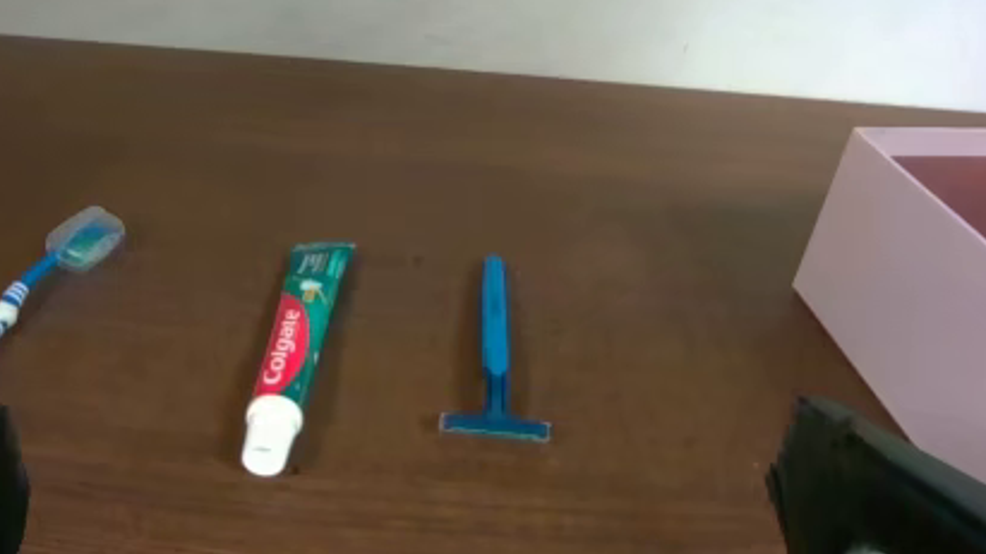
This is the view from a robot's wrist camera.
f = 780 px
**Question:** Tapping the cap at <274, 418> on its left side as the camera sees it: will that move the cap at <274, 418> away from the toothbrush at <87, 236>? Format: JSON
**Answer:** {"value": "yes"}

**Question:** Suppose the lens faces south horizontally: is the toothpaste tube at <317, 262> more to the east or west of the image centre? Format: JSON
**Answer:** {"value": "east"}

**Question:** Suppose a tracker confused the two and placed the toothbrush at <87, 236> at the cap at <274, 418>'s location. In the image, is its error toward the left or right? Format: JSON
**Answer:** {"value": "right"}

**Question:** Sliding the camera sideways to get the toothpaste tube at <317, 262> out of the shot quickest, which way should it move, left or right? Format: JSON
**Answer:** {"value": "right"}

